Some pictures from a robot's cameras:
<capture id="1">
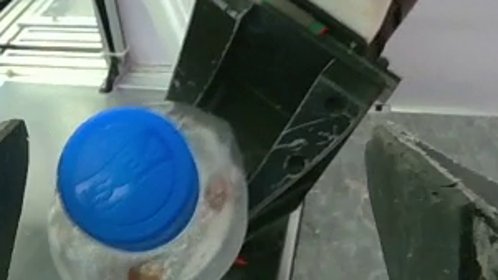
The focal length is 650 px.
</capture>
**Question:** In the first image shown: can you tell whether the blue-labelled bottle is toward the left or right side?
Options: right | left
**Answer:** left

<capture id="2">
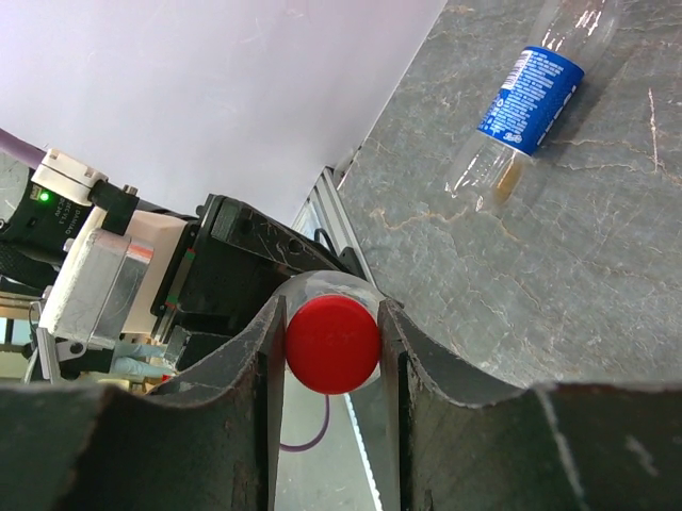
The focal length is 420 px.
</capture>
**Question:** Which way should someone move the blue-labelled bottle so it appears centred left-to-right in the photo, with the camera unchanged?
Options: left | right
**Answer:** left

